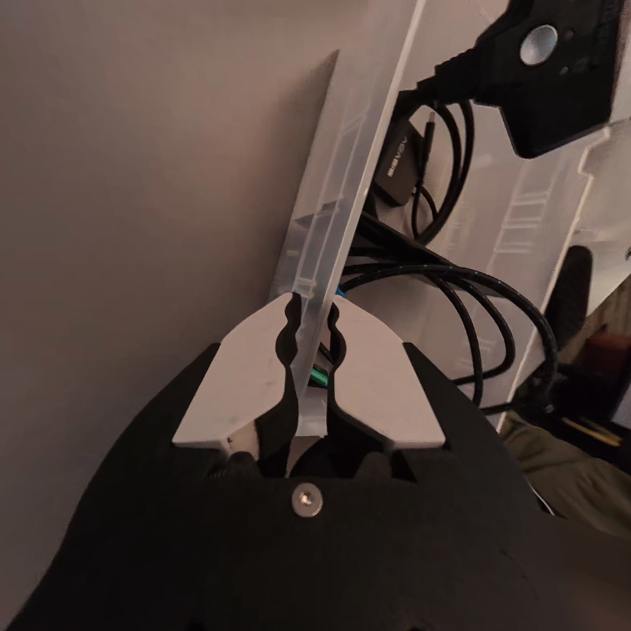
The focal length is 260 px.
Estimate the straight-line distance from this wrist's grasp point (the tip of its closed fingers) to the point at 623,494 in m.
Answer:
0.55

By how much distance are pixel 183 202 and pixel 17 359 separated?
127mm

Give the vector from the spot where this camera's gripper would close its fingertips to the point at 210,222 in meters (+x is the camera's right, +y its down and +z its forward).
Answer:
(-0.070, -0.054, 0.033)

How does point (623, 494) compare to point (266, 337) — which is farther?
point (623, 494)

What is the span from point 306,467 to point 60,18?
1.095 ft

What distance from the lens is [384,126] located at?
120mm

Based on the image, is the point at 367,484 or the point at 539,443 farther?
the point at 539,443

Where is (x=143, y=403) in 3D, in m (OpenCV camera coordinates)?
(-0.117, 0.060, 0.181)

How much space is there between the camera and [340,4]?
189 mm

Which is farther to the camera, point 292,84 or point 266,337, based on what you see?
point 292,84

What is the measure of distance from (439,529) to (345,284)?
5.93 inches

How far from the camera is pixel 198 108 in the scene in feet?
0.53

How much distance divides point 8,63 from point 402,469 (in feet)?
0.76

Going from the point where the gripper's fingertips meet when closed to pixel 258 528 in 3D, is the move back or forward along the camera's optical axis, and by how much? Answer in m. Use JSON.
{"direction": "back", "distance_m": 0.099}

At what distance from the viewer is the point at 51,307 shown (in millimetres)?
147

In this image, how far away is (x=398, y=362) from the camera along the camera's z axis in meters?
0.09

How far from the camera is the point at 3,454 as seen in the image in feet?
0.49

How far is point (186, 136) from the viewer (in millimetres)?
162

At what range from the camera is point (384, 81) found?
0.12 m

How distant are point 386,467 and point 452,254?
270mm

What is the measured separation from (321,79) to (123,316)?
21.6 centimetres

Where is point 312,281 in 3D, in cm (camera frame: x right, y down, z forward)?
(-0.2, -1.8, 14.1)

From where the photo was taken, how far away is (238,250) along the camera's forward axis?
0.19 metres

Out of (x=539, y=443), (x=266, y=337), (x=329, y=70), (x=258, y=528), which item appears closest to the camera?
(x=258, y=528)

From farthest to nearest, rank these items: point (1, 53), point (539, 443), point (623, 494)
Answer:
point (539, 443) → point (623, 494) → point (1, 53)

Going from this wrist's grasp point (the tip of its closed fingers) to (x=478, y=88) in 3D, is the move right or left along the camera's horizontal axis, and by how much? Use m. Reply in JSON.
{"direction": "right", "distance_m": 0.083}

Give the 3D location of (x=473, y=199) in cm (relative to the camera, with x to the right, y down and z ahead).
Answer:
(15.8, -11.6, 26.6)
